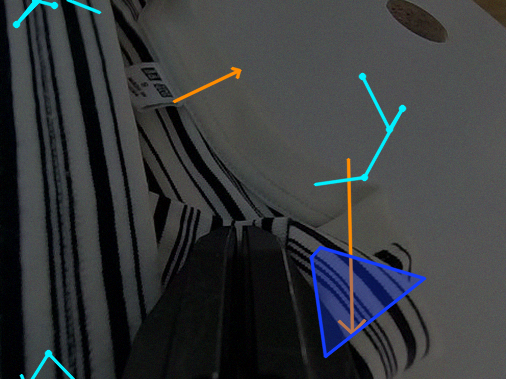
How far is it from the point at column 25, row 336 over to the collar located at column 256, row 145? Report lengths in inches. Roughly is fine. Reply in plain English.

Around 4 in, point to point.

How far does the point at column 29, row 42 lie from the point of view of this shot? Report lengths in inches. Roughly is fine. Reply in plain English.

About 4 in from the camera.

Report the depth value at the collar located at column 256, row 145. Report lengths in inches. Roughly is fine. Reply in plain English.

Maybe 5 in.

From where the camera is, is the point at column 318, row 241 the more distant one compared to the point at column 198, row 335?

Yes.

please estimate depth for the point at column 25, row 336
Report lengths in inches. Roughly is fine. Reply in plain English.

I'd estimate 3 in.

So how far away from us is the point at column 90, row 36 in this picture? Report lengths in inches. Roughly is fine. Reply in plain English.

Somewhere near 5 in.

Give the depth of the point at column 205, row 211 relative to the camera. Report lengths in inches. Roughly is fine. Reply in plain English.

It's roughly 4 in from the lens.

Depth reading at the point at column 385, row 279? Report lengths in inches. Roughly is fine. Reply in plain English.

Approximately 4 in.

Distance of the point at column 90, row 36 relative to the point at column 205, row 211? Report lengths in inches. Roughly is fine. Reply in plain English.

roughly 3 in

